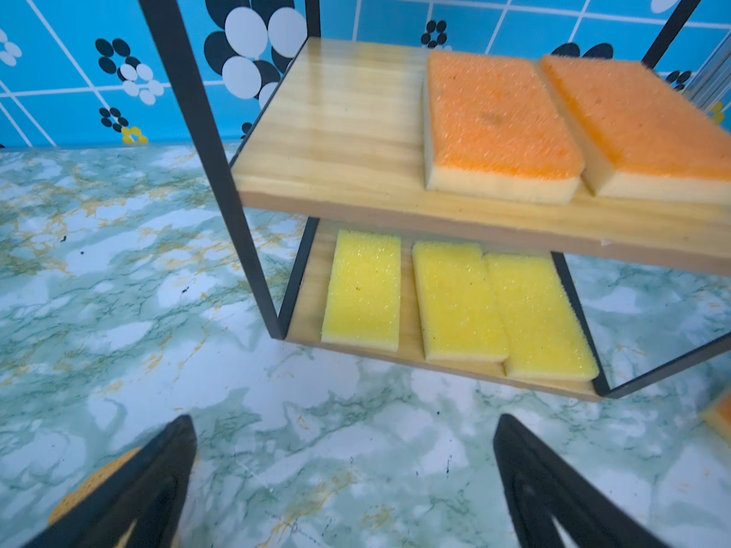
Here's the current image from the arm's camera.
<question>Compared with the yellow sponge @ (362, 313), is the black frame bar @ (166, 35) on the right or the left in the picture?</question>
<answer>left</answer>
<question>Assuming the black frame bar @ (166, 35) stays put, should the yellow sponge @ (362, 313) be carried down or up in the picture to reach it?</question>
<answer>up</answer>
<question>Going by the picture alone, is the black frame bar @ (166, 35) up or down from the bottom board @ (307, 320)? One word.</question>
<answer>up</answer>
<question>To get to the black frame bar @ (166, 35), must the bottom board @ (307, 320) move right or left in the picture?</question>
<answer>left</answer>
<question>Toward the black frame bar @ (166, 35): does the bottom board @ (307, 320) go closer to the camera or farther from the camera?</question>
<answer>closer</answer>
